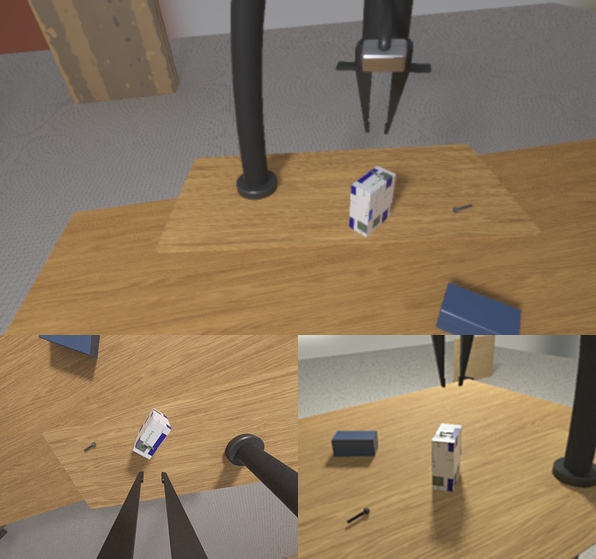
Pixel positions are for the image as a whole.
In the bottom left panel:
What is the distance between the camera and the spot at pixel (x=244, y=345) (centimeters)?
26.6 cm
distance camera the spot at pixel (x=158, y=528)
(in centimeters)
151.5 cm
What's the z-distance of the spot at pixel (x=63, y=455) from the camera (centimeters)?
38.9 cm
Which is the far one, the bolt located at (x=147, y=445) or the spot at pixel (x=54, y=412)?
The spot at pixel (x=54, y=412)
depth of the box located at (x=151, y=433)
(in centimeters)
24.5 cm
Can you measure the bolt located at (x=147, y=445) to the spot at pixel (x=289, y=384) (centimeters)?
34.2 cm
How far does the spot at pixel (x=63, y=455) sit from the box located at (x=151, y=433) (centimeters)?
29.9 cm
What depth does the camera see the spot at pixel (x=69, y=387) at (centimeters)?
30.9 cm
